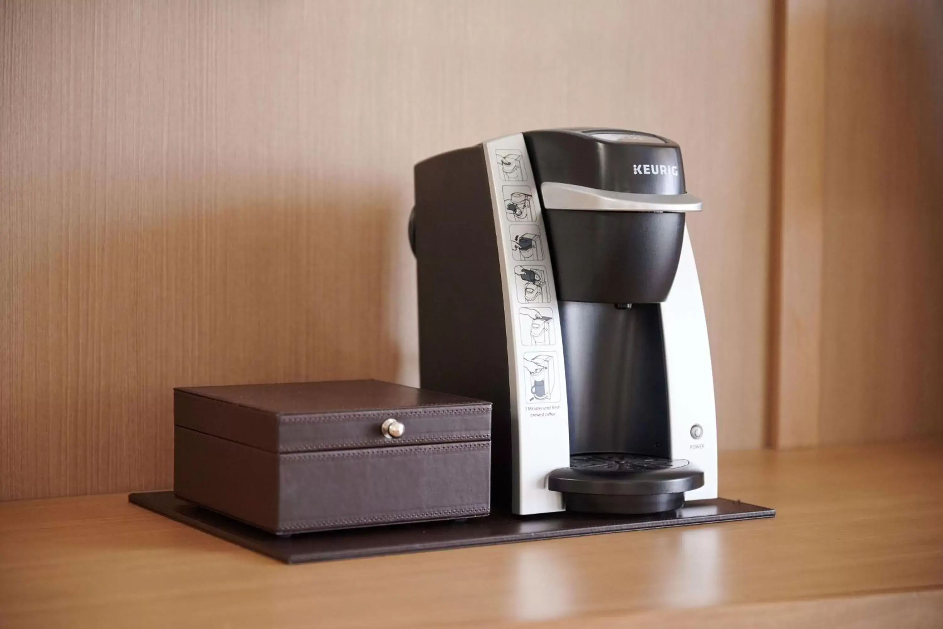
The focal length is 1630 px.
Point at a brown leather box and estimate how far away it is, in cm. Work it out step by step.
Position in the image: (332, 453)
Opposite edges: (176, 448), (488, 459)
Size in the image = √((488 - 176)² + (459 - 448)²) = 312 px
True size ≈ 20.1 cm
Depth = focal length × true size / size in the image = 1630 × 20.1 / 312 = 105.0 cm
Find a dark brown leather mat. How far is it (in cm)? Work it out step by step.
Position in the image: (435, 529)
Opposite edges: (133, 501), (769, 515)
Size in the image = √((769 - 133)² + (515 - 501)²) = 636 px
True size ≈ 41.5 cm
Depth = focal length × true size / size in the image = 1630 × 41.5 / 636 = 106.4 cm
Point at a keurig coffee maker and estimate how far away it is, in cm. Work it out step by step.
Position in the image: (570, 318)
Opposite edges: (511, 137), (633, 513)
Size in the image = √((633 - 511)² + (513 - 137)²) = 395 px
True size ≈ 27.4 cm
Depth = focal length × true size / size in the image = 1630 × 27.4 / 395 = 113.1 cm
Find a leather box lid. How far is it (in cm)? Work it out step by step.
Position in the image: (329, 414)
Opposite edges: (173, 411), (490, 417)
Size in the image = √((490 - 173)² + (417 - 411)²) = 317 px
True size ≈ 20.7 cm
Depth = focal length × true size / size in the image = 1630 × 20.7 / 317 = 106.4 cm
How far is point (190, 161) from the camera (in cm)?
123.1
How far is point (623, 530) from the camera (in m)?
1.079
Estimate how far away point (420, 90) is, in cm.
131.8
